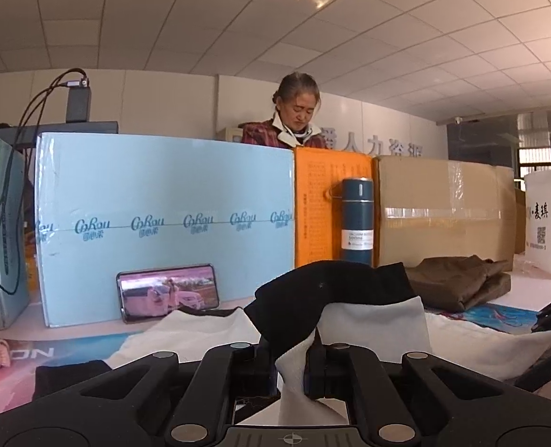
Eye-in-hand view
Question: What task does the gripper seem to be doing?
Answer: Handling or folding fabric

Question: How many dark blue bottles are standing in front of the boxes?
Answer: There is one dark blue bottle.

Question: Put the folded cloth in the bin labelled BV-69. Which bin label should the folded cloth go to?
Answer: BV-69

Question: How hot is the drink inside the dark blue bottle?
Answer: Can't tell from the photo

Question: Depth estimate for pixel column 142, row 208, please. [cm] No need to be exact. Just the number.
Answer: 52

